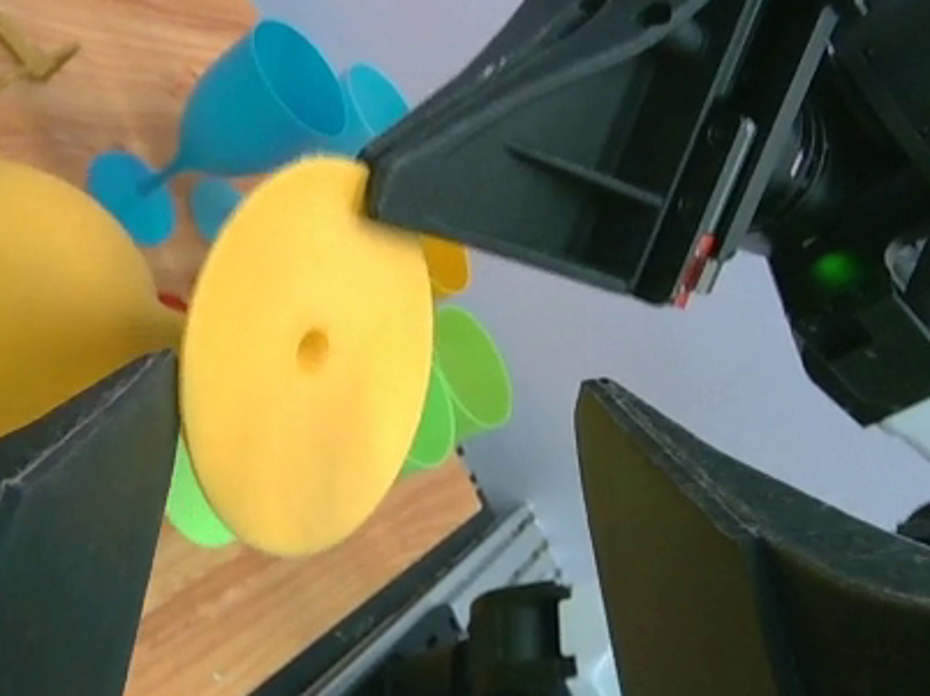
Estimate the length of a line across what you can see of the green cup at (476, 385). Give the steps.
Physical size ≈ 8.1 cm
Opposite edges: (455, 307), (489, 429)
Apparent size = √((489 − 455)² + (429 − 307)²) = 127 px
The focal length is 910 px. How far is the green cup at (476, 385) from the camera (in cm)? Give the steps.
Depth = focal length × physical size ÷ apparent size = 910 × 8.1 ÷ 127 = 58.0 cm
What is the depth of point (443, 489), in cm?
79.5
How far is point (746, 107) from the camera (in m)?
0.226
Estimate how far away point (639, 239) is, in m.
0.221
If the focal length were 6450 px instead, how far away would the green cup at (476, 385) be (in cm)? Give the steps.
Depth = focal length × physical size ÷ apparent size = 6450 × 8.1 ÷ 127 = 411.4 cm
